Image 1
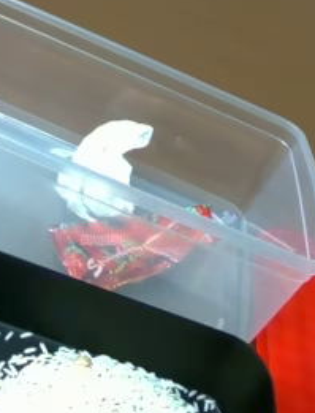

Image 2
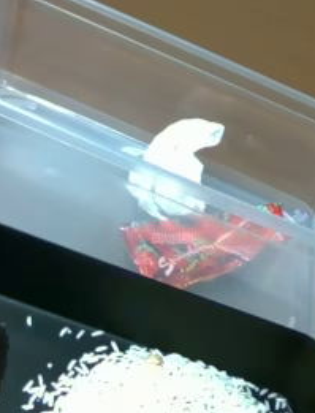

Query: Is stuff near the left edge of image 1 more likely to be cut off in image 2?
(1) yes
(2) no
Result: (2) no
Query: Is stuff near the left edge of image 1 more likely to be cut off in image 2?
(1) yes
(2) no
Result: (2) no
